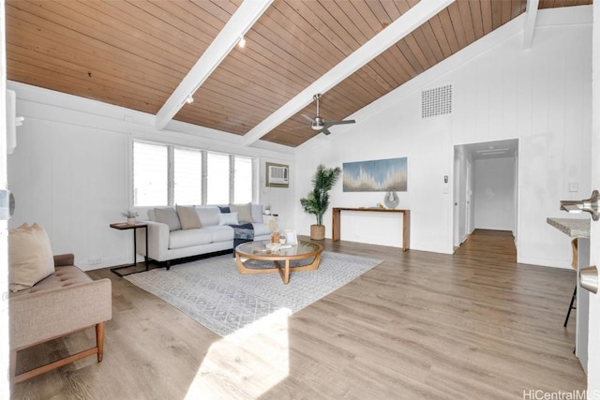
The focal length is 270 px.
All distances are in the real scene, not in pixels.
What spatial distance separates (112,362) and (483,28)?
6383 millimetres

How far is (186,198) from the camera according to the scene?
5270 mm

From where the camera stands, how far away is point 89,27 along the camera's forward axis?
2.91m

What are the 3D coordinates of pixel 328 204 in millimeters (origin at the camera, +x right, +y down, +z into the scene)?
(735, 121, 7000)

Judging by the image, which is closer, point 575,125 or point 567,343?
point 567,343

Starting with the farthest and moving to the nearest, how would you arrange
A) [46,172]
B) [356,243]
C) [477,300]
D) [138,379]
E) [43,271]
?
[356,243]
[46,172]
[477,300]
[43,271]
[138,379]

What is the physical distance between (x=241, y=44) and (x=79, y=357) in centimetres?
330

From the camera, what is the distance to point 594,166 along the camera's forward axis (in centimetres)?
65

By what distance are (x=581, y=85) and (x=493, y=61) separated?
128cm

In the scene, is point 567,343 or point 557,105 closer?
point 567,343

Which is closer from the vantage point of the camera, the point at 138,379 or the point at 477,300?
the point at 138,379

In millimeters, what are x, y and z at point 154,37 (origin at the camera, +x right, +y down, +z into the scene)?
(-1713, -1917, 3199)

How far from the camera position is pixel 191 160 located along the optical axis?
5.38 metres

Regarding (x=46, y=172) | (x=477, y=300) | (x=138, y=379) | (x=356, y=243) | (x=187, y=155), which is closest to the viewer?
(x=138, y=379)

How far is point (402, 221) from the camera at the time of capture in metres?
5.79

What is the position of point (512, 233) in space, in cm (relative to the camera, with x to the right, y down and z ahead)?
(600, 95, 770)

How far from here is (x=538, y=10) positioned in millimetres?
4219

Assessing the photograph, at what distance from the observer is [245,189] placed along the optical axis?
256 inches

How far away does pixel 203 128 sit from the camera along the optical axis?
5.47 m

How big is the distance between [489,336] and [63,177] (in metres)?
5.25

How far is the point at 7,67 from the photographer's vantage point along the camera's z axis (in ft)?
11.0

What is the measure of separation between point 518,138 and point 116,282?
21.1 feet

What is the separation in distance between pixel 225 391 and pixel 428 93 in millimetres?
5835
